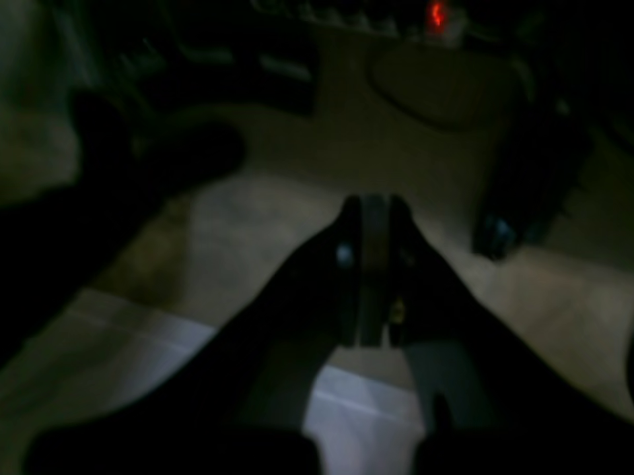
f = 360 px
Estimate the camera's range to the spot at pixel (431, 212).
Looks like 0.622 m.

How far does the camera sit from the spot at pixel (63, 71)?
About 0.745 m.

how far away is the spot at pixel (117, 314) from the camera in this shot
Roughly 0.993 m from the viewpoint.

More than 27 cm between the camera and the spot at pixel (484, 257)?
Yes

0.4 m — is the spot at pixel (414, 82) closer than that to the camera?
No

